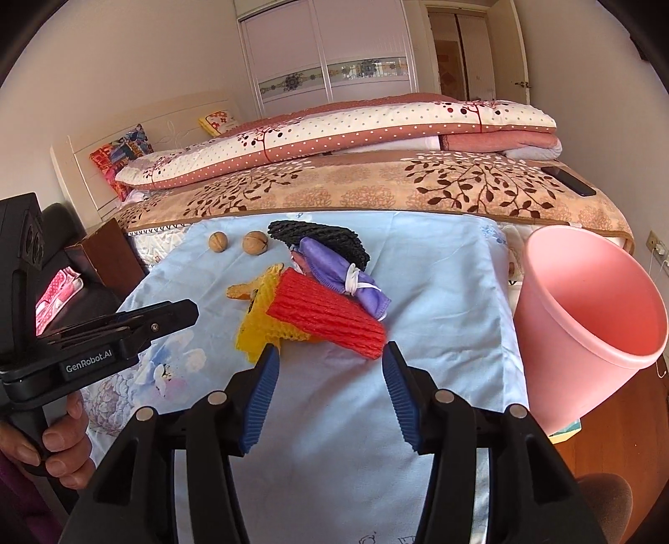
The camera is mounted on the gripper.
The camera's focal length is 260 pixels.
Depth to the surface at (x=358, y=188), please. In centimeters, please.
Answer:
The surface at (x=358, y=188) sits about 47.3cm away.
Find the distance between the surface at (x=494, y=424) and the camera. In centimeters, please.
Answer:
Roughly 6.6cm.
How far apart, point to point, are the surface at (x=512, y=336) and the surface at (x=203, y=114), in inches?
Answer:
Approximately 91.5in.
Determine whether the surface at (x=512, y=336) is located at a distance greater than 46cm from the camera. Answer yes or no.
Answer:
No.
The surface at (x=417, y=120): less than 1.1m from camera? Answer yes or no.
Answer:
Yes.
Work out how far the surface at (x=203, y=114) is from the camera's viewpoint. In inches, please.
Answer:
61.7in.
